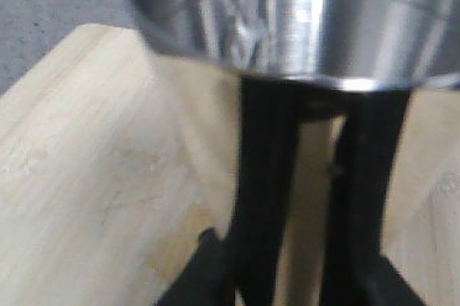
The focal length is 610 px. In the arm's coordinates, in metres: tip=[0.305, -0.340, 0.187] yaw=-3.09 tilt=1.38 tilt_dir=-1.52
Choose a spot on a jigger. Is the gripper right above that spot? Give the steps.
Jigger: pixel (329, 58)
Going straight down, the gripper lands at: (287, 274)
Error right in the picture ~ 0.004 m
Error up in the picture ~ -0.005 m, after correcting for the viewing angle (in raw pixels, the point is above the landing spot)
Picture right, in the arm's axes = (cos(yaw), sin(yaw)) = (cos(-3.09), sin(-3.09)) = (-0.999, -0.052)
Picture up, in the arm's axes = (-sin(yaw), cos(yaw)) = (0.052, -0.999)
Move = error right * picture right + error up * picture up = 0.004 * (-0.999, -0.052) + (-0.005) * (0.052, -0.999) = (-0.004, 0.005) m
Target = tip + move = (0.305, -0.340) + (-0.004, 0.005) = (0.301, -0.335) m
Length of the move = sqrt((-0.004)**2 + 0.005**2) = 0.006 m
Lined up (within 0.02 m)? 0.006 < 0.02, so yes
